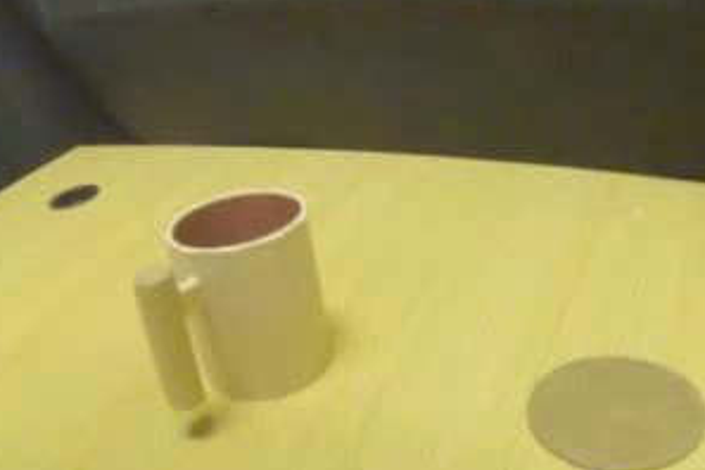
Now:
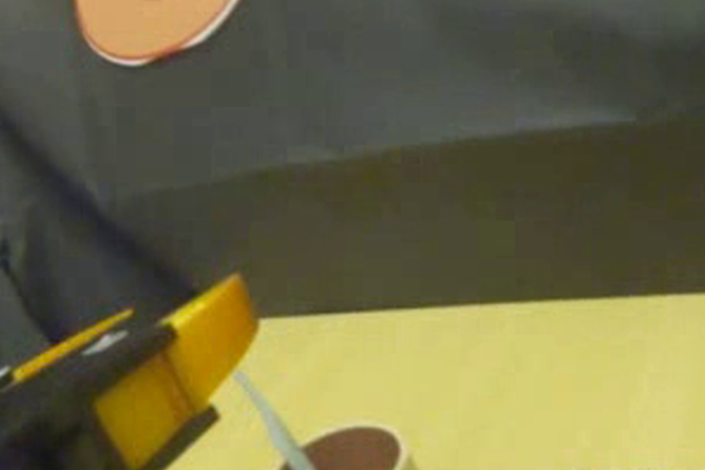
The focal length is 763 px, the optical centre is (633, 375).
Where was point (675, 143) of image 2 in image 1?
[594, 28]
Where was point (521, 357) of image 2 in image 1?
[408, 198]
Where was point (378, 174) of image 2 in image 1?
[316, 21]
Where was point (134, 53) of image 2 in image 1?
out of view
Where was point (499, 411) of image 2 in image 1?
[379, 236]
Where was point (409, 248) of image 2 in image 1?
[326, 93]
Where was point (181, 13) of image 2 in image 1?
out of view
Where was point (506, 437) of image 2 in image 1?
[382, 256]
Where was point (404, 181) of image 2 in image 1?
[338, 30]
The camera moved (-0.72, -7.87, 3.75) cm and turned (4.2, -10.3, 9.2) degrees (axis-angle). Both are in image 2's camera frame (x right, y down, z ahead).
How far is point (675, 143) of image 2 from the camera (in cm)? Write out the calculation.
Match in image 1: (594, 28)
Lens distortion: too large to triangulate
Estimated depth ≈ 54.1 cm
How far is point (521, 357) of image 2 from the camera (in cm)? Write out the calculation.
Match in image 1: (408, 198)
Lens distortion: too large to triangulate
Estimated depth ≈ 57.3 cm
